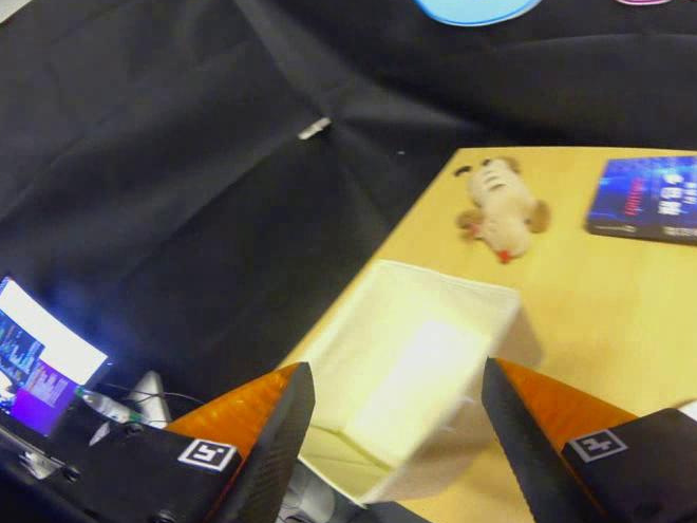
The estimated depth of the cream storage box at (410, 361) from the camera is 49.2 cm.
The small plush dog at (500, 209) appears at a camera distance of 52.7 cm.
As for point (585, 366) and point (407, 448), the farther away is point (407, 448).
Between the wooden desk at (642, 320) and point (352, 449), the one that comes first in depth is the wooden desk at (642, 320).
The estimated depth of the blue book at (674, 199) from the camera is 32.1 cm.
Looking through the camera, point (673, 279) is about 30.8 cm away.
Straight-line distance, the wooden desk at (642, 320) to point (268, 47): 117.8 cm.
